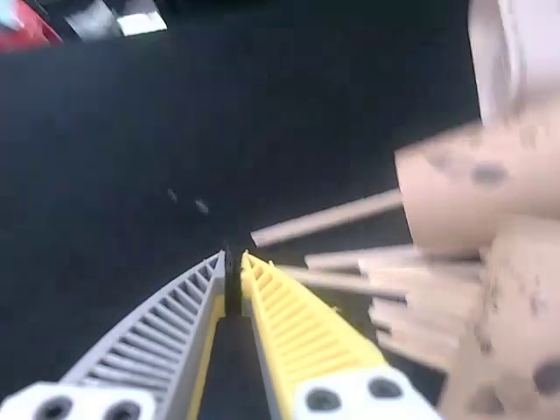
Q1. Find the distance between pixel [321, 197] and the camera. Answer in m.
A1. 0.293 m

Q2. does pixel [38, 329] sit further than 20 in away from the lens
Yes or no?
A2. no

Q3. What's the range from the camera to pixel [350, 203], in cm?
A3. 28.2 cm

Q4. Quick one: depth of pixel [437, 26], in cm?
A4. 38.7 cm

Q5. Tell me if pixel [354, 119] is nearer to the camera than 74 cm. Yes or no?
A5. yes

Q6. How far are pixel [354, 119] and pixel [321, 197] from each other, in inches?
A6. 3.4 in

